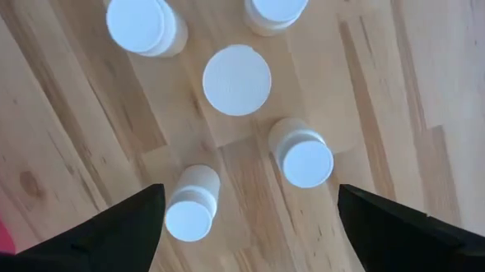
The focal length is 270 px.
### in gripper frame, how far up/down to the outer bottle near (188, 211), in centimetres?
In the end effector's frame, the vertical correction needed to align with the outer bottle near (188, 211) is 5.8 cm down.

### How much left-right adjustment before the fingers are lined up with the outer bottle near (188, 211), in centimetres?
4.0 cm to the left to line up with the outer bottle near (188, 211).

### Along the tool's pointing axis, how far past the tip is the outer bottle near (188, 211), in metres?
About 0.074 m.

